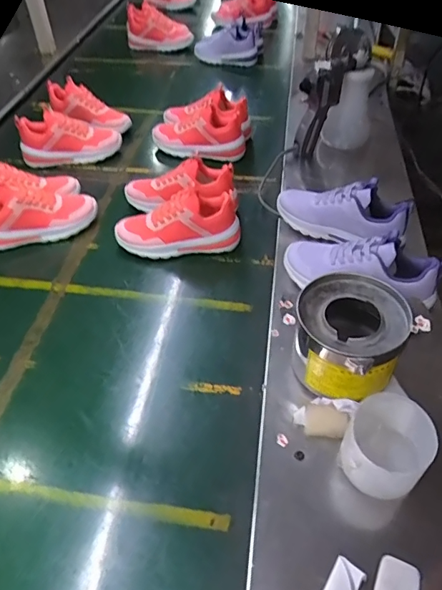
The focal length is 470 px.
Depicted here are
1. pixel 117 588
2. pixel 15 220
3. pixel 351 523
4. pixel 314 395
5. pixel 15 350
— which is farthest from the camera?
pixel 15 220

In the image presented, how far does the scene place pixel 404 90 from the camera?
1458 millimetres

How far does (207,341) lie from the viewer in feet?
2.421

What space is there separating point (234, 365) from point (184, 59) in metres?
1.164

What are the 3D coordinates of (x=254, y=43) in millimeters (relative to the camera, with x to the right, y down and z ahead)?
(103, -766, 1418)

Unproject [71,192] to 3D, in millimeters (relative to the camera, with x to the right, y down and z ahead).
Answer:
(-301, -206, 936)

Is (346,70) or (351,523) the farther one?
(346,70)

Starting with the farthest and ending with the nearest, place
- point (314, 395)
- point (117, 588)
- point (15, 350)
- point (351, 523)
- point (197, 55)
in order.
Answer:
point (197, 55), point (15, 350), point (314, 395), point (351, 523), point (117, 588)

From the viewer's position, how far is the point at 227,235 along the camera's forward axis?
85.1cm

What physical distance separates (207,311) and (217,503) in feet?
1.030

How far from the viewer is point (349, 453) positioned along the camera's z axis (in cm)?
51.1

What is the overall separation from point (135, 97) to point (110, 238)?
76.6 cm

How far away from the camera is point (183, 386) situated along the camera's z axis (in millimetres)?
682

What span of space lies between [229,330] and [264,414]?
0.571 ft

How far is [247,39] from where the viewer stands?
1404 mm

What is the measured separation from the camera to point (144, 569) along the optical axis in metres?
0.515

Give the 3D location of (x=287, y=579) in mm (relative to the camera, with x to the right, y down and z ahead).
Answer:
(68, 292, 477)

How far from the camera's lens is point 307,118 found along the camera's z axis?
104.9 centimetres

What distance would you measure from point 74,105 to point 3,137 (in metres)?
0.189

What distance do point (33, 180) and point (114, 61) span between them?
30.25 inches

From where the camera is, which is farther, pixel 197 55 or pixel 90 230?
pixel 197 55

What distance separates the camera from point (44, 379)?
683mm

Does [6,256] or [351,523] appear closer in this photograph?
[351,523]
